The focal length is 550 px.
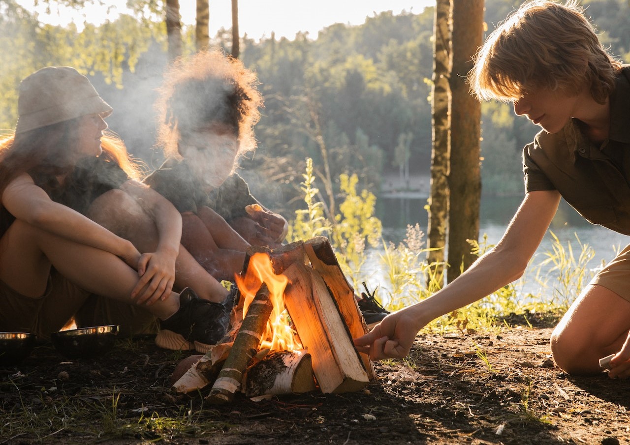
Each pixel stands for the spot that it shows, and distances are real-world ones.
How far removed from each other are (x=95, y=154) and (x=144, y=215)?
0.39m

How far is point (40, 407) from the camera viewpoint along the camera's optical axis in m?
1.95

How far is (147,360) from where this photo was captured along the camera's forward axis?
2537mm

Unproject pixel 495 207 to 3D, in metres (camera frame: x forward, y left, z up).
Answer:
(26.81, -8.74, 0.71)

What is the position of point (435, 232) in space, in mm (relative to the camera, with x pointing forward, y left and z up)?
(5633, -1227, -105)

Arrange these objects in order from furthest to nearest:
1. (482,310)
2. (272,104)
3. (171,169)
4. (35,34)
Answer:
1. (272,104)
2. (35,34)
3. (482,310)
4. (171,169)

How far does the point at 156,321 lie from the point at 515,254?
75.2 inches

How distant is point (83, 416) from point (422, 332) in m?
2.06

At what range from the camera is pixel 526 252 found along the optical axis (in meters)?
2.09

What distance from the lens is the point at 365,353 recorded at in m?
2.07

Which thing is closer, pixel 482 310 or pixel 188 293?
pixel 188 293

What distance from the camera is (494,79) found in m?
2.01

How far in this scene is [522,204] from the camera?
2.25m

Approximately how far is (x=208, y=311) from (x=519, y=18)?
1.80 meters

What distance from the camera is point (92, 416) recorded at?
1.86m

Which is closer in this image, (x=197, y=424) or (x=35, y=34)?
(x=197, y=424)

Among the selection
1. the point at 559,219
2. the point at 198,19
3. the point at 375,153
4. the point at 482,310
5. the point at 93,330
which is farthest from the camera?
the point at 375,153

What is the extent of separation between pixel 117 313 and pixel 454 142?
9.69 feet

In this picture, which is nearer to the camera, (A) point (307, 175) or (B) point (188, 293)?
(B) point (188, 293)

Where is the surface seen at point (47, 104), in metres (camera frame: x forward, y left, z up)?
(2.60, 1.25, 0.55)

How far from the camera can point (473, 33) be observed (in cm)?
433

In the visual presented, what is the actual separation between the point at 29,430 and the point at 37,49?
357 inches

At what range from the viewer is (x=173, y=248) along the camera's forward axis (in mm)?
2662
